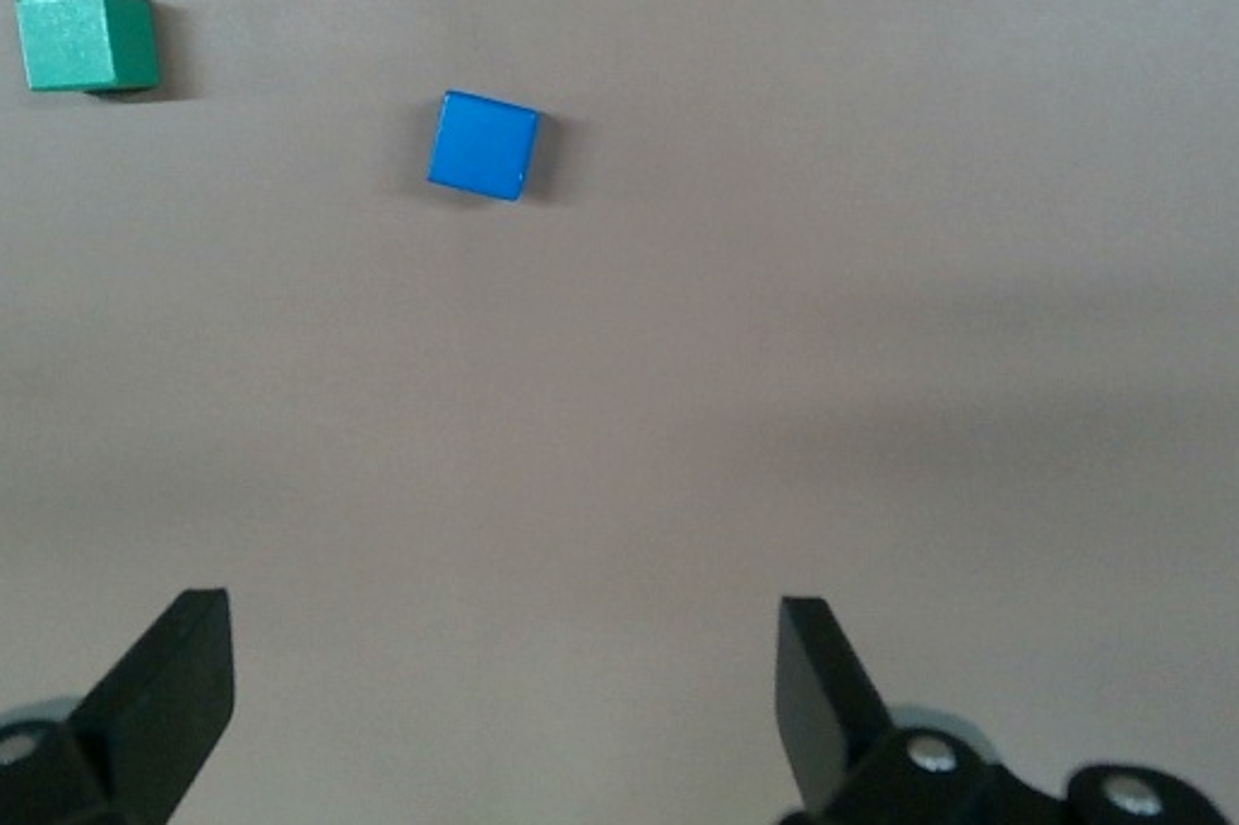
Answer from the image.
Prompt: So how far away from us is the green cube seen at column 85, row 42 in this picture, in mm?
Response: 487 millimetres.

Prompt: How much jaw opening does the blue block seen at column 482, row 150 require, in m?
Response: The blue block seen at column 482, row 150: about 0.048 metres.

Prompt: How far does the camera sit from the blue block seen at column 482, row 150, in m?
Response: 0.466 metres from the camera.

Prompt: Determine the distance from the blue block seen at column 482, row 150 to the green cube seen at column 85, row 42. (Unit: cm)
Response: ~22.1 centimetres

